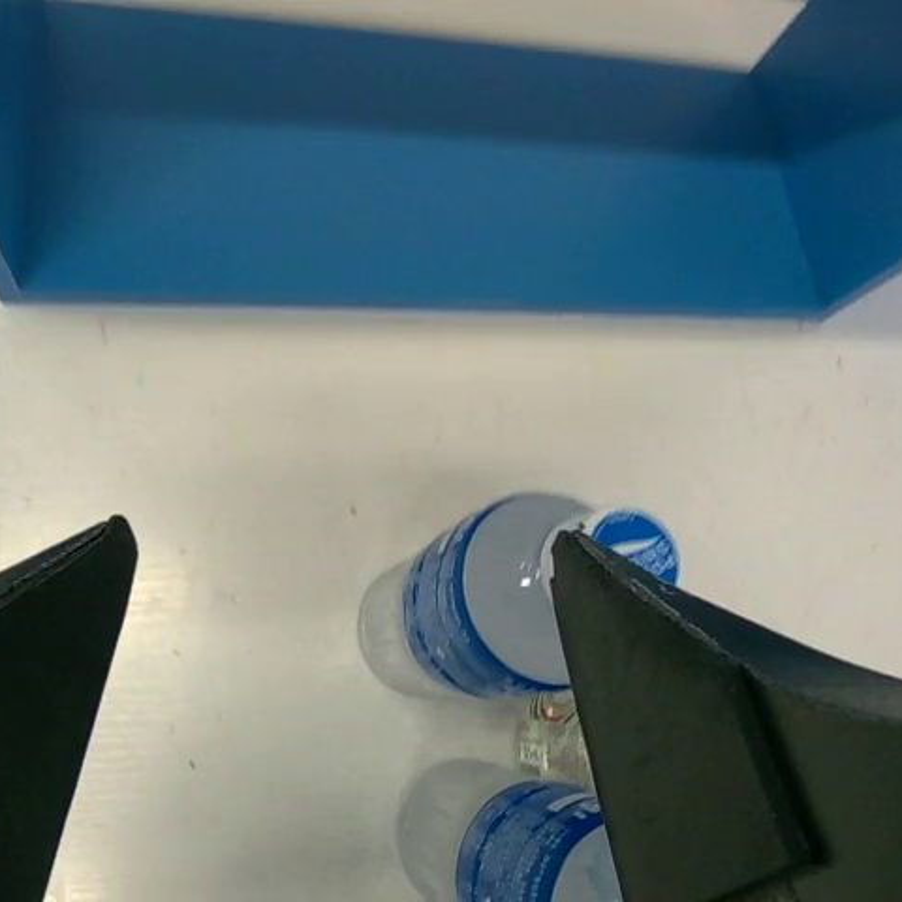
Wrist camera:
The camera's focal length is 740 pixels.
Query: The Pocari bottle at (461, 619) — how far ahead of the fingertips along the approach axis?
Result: 2.0 centimeters
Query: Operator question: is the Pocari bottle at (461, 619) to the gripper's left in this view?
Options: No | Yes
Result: No
